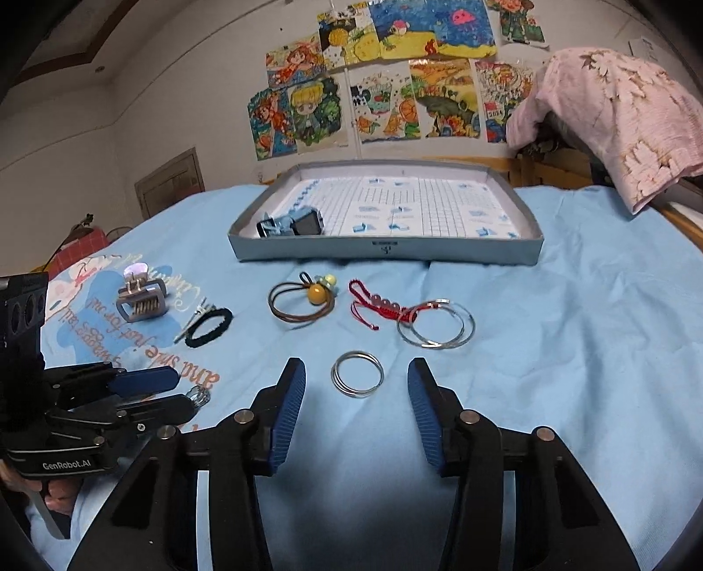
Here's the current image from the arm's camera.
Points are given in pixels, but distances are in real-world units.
Question: Calculate the distance from the point at 576,308 to the point at 209,304. Write numbers in words.
Answer: three hundred twenty-three millimetres

Question: Is it the point at 576,308 or the point at 347,426 that's farther from the camera?
Answer: the point at 576,308

Question: What's the extra depth of the point at 189,377 beyond the point at 548,335? Write numbers in words.
Answer: twenty-four millimetres

